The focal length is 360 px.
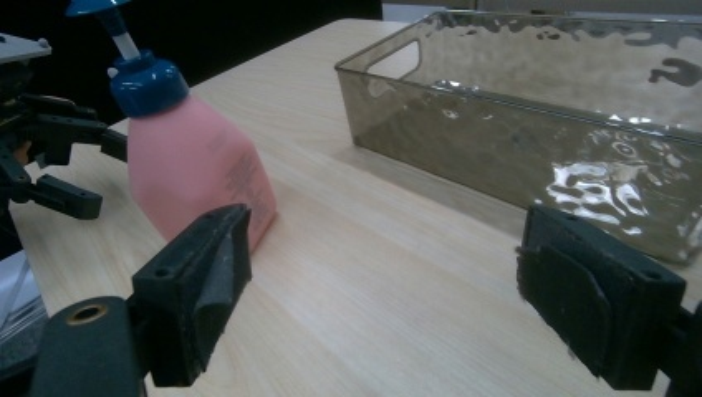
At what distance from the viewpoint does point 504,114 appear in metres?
0.210

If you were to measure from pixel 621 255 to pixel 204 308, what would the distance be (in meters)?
0.082

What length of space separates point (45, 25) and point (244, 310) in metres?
0.870

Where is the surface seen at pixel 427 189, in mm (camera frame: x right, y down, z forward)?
(61, -8, 280)

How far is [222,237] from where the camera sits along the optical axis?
0.082 m

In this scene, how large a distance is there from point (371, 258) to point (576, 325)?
0.167 meters

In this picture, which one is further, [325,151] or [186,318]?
[325,151]

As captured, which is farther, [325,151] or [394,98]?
[325,151]

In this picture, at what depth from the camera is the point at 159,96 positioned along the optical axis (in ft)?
0.629

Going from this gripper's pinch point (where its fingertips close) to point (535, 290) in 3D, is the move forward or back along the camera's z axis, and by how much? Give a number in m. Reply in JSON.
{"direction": "back", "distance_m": 0.021}

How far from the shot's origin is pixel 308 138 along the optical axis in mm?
372

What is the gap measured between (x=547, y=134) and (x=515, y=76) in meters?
0.182

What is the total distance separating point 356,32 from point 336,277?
515 millimetres

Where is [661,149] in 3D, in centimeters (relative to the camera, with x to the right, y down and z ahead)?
(14.3, -2.3, 16.4)

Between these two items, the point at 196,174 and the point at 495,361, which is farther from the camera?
the point at 196,174

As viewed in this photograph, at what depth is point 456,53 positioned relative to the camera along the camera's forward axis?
1.248 ft

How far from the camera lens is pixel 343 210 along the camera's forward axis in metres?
0.279

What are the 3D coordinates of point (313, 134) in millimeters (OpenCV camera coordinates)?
(-37, -68, 375)

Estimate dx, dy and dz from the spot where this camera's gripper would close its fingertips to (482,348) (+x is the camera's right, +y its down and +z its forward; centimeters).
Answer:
(5.9, 6.8, 7.1)

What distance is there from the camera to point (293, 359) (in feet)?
0.646

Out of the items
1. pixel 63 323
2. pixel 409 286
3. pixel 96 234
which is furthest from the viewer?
pixel 96 234

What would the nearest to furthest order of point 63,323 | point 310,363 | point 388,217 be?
point 63,323, point 310,363, point 388,217

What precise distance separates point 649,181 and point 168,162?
0.252 meters

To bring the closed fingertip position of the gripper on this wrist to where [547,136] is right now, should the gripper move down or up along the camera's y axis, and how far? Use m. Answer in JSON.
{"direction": "up", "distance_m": 0.044}

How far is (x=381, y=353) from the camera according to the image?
0.190 metres

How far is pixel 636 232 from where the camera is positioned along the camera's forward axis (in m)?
0.200

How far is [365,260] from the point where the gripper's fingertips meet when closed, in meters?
0.130
